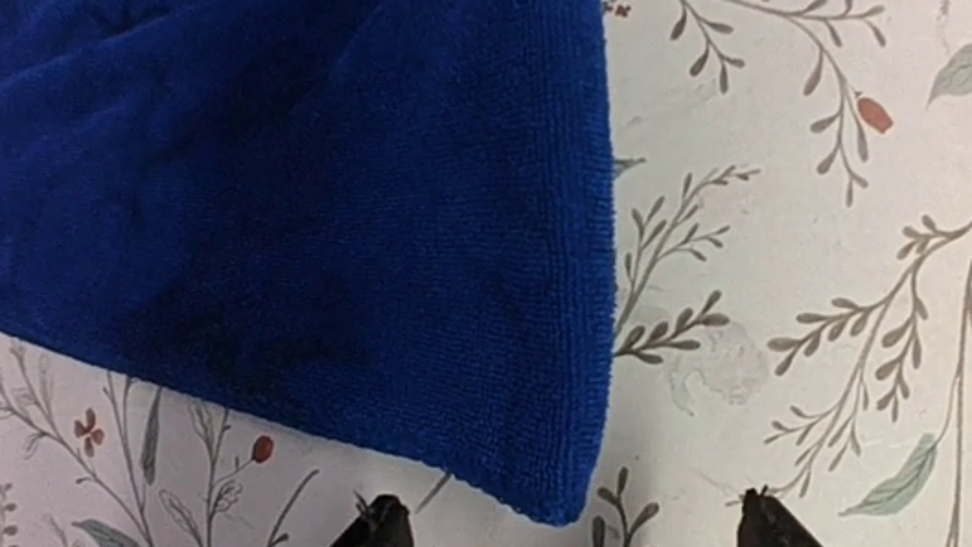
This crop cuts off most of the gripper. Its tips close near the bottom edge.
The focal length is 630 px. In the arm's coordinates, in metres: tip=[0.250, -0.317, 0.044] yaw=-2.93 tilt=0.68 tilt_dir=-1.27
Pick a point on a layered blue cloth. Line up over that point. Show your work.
Layered blue cloth: pixel (304, 155)
Where the gripper would land: (580, 514)
Offset right in the image ≈ -0.069 m
Offset up in the image ≈ 0.075 m
Image right, in the arm's axes = (cos(yaw), sin(yaw)) = (cos(-2.93), sin(-2.93)) = (-0.978, -0.210)
Image up, in the arm's axes = (-sin(yaw), cos(yaw)) = (0.210, -0.978)
Move = offset right × image right + offset up × image up = -0.069 × (-0.978, -0.210) + 0.075 × (0.210, -0.978) = (0.083, -0.059) m
Goal = tip + move = (0.250, -0.317) + (0.083, -0.059) = (0.333, -0.376) m
Length of the move = √(0.083² + (-0.059)²) = 0.102 m
Lined up to begin with (within 0.02 m)? 0.102 ≥ 0.02, so no
